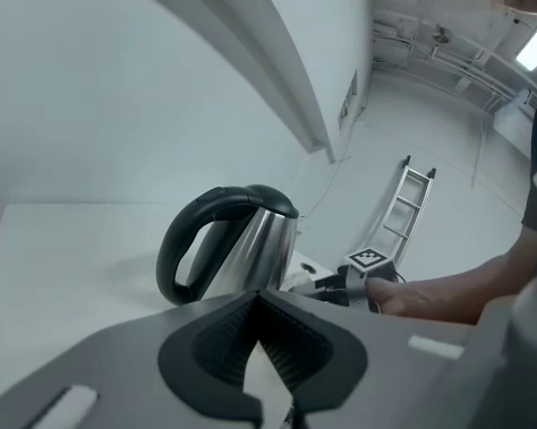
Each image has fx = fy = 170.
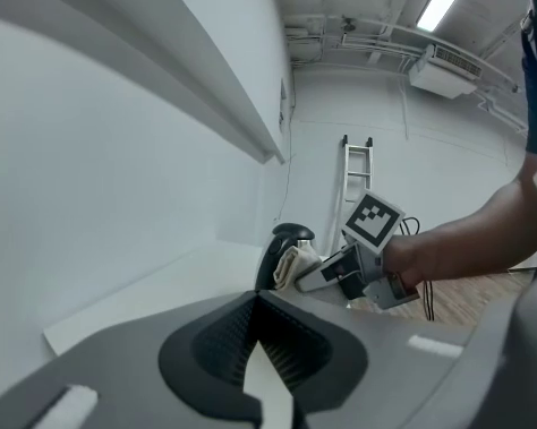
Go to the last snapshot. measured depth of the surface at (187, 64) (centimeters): 40.5
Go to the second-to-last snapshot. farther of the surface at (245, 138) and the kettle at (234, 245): surface at (245, 138)
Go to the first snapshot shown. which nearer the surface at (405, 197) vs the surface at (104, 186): surface at (104, 186)
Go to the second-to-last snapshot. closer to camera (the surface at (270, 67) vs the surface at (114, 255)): surface at (114, 255)
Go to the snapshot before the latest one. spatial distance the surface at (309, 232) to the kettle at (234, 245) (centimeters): 197.0
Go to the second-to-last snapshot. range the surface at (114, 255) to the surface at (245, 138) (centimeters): 64.9
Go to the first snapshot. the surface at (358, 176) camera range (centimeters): 185.7
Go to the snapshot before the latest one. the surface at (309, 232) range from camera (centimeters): 208.9
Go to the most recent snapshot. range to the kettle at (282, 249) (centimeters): 28.2
